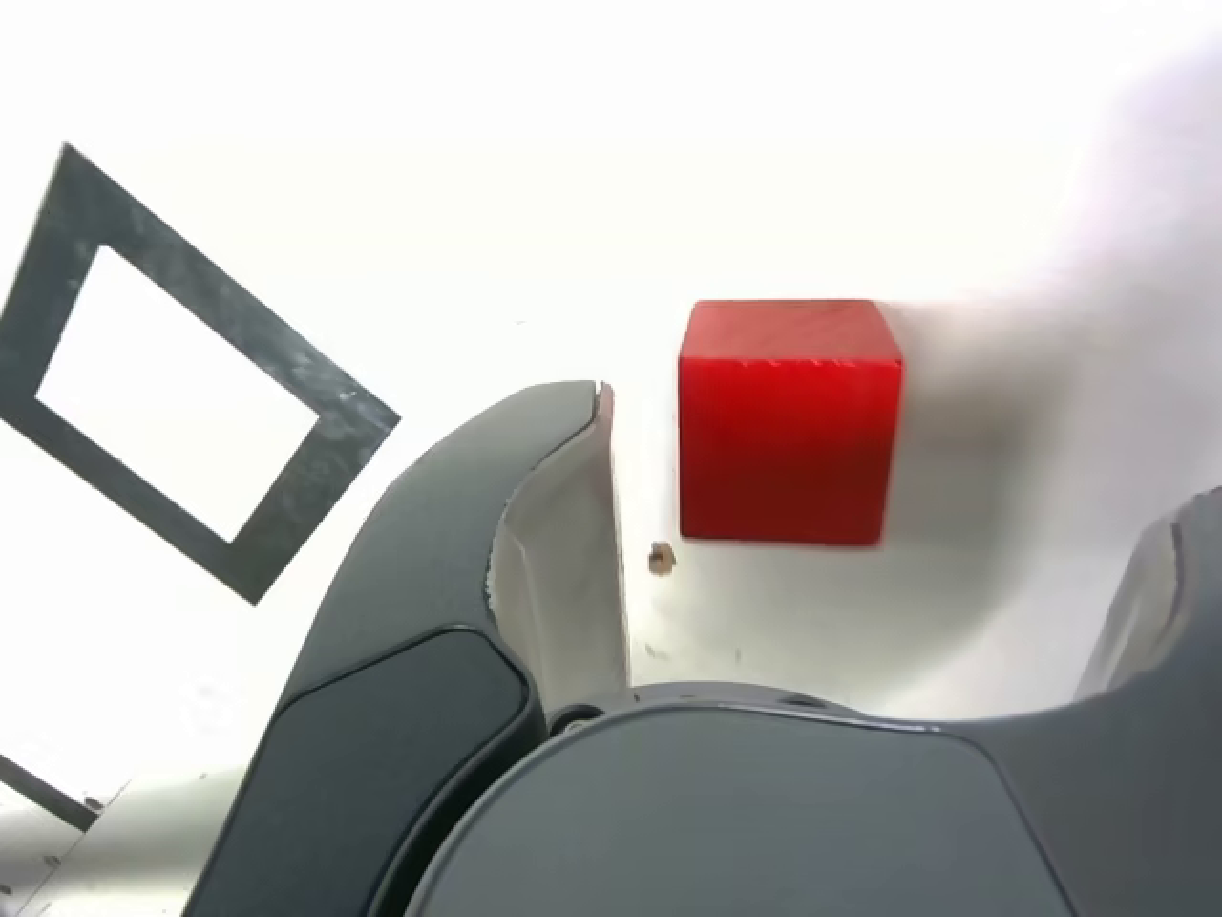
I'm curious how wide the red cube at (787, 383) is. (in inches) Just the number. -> 1.5
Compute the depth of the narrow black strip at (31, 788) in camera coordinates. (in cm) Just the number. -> 32.3
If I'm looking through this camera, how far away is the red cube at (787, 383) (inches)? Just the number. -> 5.2
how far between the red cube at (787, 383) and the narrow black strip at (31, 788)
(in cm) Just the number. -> 37.6
